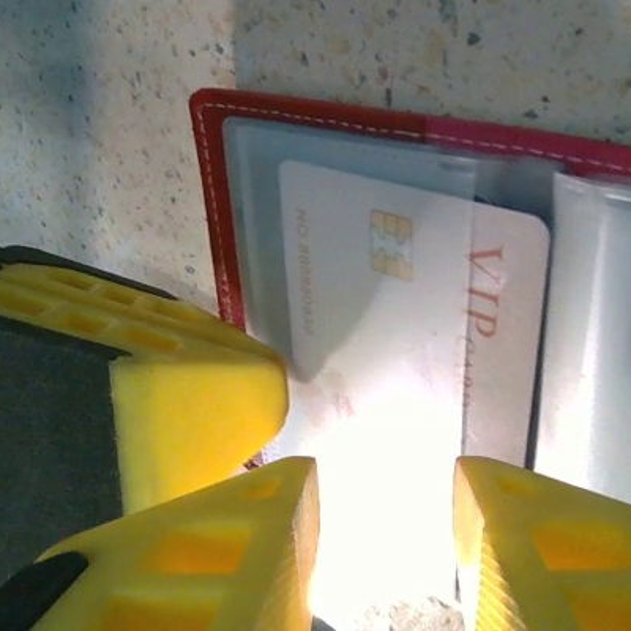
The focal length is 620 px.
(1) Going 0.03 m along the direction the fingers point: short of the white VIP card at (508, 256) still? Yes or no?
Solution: No
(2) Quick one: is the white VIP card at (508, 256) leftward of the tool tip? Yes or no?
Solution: No
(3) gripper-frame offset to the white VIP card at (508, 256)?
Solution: 0.019 m to the right; 0.030 m up; 0.018 m forward
